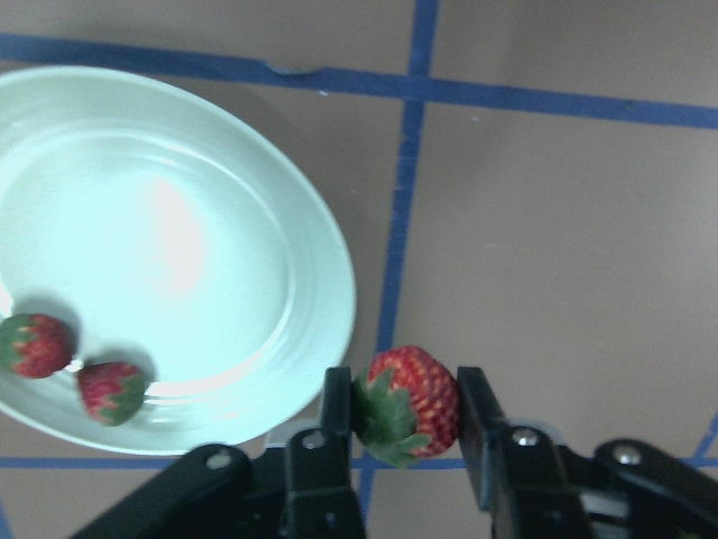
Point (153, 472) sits 34.0 cm from the camera.
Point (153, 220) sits 24.8 cm from the camera.
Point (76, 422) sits 28.6 cm from the camera.
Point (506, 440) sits 11.0 cm from the camera.
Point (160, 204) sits 24.4 cm from the camera.
